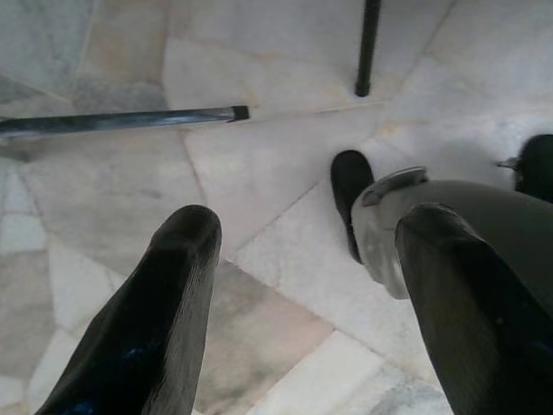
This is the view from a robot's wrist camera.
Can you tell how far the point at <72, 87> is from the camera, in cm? around 58.2 centimeters
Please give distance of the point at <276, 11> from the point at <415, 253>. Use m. around 0.549 meters
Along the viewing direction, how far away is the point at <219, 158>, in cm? around 58.4 centimeters
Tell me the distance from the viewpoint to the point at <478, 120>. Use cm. around 54.7 centimeters
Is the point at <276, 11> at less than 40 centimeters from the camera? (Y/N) N
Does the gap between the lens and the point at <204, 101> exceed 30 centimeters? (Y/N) Y
